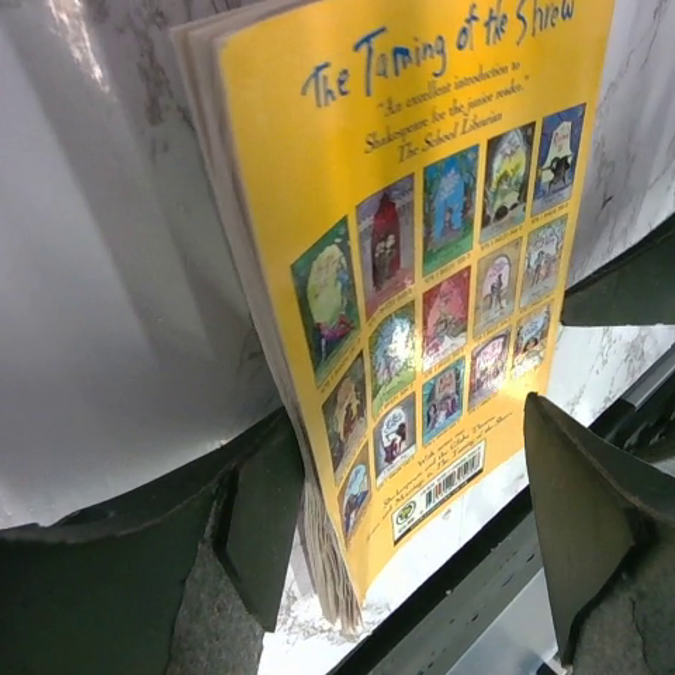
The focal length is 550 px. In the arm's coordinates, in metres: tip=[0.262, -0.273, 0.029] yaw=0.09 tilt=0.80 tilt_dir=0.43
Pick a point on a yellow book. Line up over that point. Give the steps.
Yellow book: pixel (398, 144)
Going straight down, the gripper lands at: (382, 385)
Offset right in the image ≈ 0.005 m
Offset up in the image ≈ 0.067 m
Image right, in the arm's axes = (cos(yaw), sin(yaw)) = (cos(0.09), sin(0.09)) = (0.996, 0.090)
Image up, in the arm's axes = (-sin(yaw), cos(yaw)) = (-0.090, 0.996)
Move = offset right * image right + offset up * image up = 0.005 * (0.996, 0.090) + 0.067 * (-0.090, 0.996) = (-0.001, 0.067) m
Target = tip + move = (0.262, -0.273) + (-0.001, 0.067) = (0.261, -0.206) m
Length of the move = sqrt((-0.001)^2 + 0.067^2) = 0.067 m
Lined up before moving (within 0.02 m)? 0.067 >= 0.02, so no
